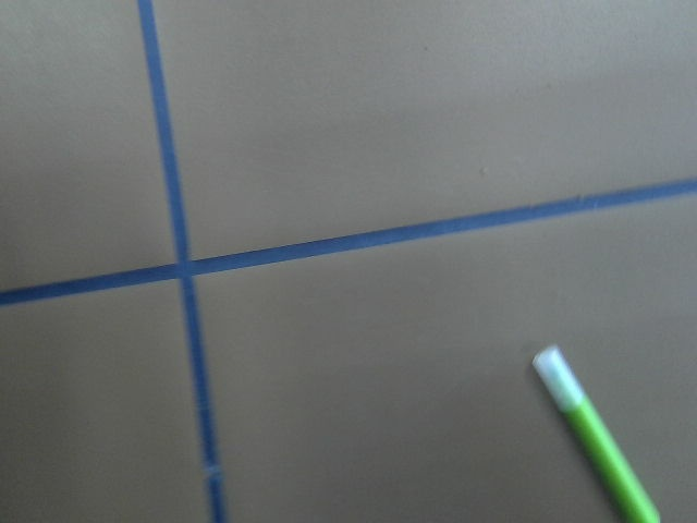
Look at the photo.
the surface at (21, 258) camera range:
13.5 inches
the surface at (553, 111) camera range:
13.4 inches
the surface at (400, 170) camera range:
13.4 inches
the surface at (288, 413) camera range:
13.3 inches
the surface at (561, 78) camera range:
13.4 inches
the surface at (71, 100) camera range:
13.5 inches
